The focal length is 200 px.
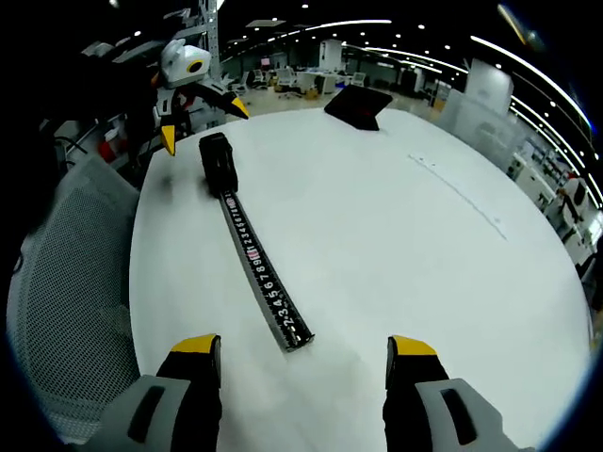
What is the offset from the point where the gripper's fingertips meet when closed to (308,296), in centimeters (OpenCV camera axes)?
(0.1, -0.8, 5.7)

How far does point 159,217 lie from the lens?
0.261m

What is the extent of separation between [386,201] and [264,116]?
0.502m

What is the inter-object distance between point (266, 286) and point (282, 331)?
0.150ft

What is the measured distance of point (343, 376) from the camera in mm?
135

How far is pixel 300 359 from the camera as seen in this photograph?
14.5 cm

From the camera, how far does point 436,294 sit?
178mm

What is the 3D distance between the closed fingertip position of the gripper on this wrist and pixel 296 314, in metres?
0.036

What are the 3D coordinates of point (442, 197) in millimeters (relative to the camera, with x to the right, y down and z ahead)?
(248, -75, 290)

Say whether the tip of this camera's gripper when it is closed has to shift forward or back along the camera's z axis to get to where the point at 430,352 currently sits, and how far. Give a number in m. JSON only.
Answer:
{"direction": "back", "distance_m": 0.055}

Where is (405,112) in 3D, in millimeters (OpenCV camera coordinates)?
(486, -603, 720)

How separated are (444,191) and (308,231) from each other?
0.280 m

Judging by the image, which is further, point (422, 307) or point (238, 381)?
point (422, 307)

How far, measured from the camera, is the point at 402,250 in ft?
0.712

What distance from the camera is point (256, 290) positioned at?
184 mm

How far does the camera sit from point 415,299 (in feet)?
0.579

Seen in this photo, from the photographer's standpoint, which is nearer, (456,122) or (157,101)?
(157,101)

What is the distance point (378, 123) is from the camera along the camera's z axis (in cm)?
52.3

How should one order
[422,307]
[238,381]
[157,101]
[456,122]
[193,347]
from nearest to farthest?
[193,347]
[238,381]
[422,307]
[157,101]
[456,122]

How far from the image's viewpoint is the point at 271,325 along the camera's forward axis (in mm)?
164

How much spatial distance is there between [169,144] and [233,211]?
14.7 centimetres

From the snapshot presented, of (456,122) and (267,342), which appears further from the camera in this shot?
(456,122)

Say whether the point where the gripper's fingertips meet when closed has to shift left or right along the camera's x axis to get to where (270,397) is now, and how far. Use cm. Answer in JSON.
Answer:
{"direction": "left", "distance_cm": 3.0}

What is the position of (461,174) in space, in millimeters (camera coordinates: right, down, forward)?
(385, -157, 357)

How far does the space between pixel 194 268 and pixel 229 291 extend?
55 mm

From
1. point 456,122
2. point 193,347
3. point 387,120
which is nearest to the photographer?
point 193,347

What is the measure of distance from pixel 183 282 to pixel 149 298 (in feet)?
0.169
